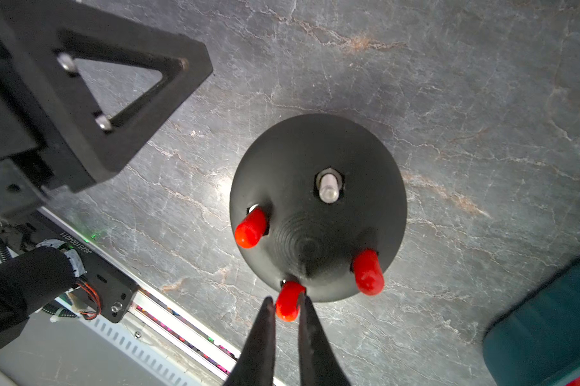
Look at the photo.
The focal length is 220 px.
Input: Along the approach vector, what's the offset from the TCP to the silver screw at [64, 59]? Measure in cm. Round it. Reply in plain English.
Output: For the fingertips to be even with the silver screw at [64, 59], the arm must advance 3 cm.
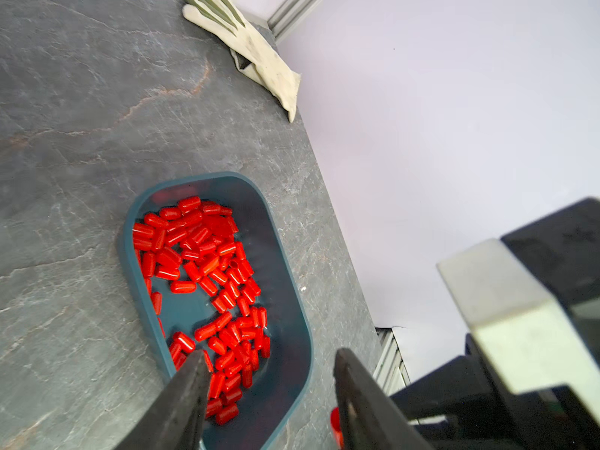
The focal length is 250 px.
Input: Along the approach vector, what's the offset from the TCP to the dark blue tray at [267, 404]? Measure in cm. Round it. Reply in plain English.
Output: For the fingertips to be even with the dark blue tray at [267, 404], the arm must advance 10 cm.
